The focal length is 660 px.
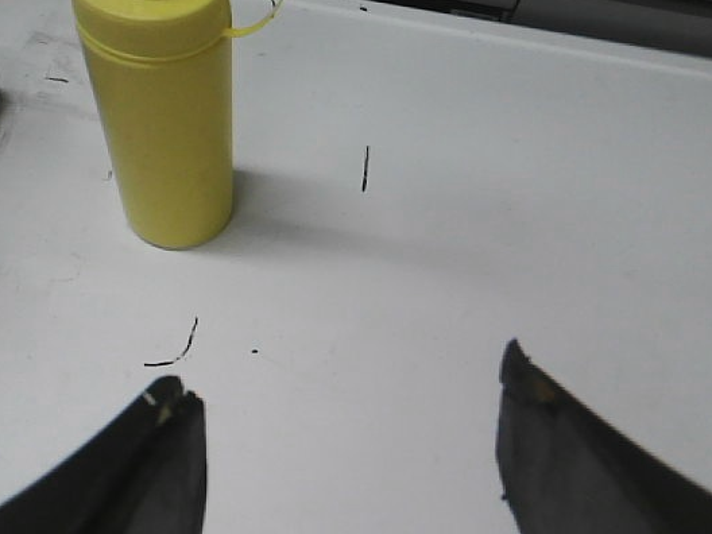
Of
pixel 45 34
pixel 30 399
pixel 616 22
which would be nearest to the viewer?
pixel 30 399

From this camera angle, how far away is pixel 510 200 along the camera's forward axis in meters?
0.44

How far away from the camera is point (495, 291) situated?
1.310 ft

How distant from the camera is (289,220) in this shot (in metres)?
0.40

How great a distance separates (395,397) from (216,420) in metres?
0.09

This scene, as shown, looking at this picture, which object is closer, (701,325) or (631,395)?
(631,395)

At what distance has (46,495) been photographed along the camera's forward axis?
76 mm

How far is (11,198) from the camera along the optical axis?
0.38 meters

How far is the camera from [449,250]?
409mm

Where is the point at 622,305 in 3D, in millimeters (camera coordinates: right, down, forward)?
(160, 23, 408)

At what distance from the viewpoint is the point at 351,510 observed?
0.32m

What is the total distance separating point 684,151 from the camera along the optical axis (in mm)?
482

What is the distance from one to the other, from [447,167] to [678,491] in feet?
1.24

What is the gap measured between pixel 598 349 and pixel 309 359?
0.546 feet

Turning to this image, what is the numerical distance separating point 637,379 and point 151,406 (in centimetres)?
34.5

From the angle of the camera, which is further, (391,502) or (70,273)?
(70,273)

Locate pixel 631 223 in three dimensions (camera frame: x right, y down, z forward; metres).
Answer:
(0.180, -0.029, 0.442)

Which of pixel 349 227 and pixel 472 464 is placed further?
pixel 349 227

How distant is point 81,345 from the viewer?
34.2 cm

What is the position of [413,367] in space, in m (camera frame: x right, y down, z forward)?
(0.031, 0.055, 0.366)

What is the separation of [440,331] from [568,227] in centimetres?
12.0

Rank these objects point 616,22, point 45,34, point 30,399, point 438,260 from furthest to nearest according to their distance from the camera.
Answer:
1. point 616,22
2. point 45,34
3. point 438,260
4. point 30,399

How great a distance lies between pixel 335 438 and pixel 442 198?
0.17 meters
